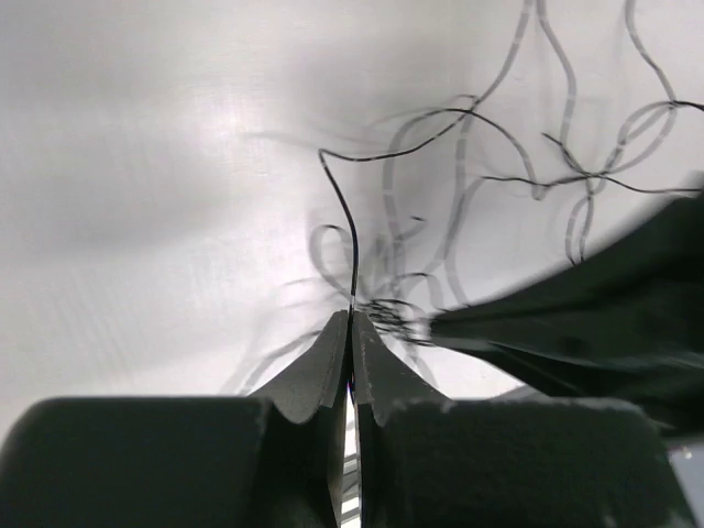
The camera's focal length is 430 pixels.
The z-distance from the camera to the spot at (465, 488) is 3.0 cm.
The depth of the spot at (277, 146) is 20.1 cm.
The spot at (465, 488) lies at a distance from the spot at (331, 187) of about 19.8 cm.
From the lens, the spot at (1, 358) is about 18.4 cm away.
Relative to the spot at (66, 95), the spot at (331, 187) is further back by 5.6 cm.
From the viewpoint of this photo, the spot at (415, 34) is 21.0 cm away.
